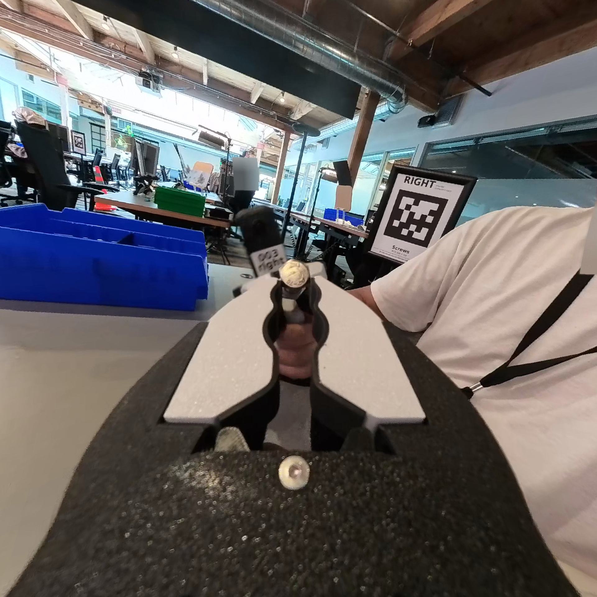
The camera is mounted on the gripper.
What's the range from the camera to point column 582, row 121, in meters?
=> Approx. 2.591 m.
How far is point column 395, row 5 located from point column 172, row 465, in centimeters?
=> Approx. 464.8 cm.
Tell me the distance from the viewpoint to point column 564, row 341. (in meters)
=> Approx. 0.295 m.
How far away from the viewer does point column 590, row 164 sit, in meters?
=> Approx. 2.924 m.
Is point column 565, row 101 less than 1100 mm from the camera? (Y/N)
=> N.
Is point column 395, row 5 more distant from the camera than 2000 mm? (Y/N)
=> Y.
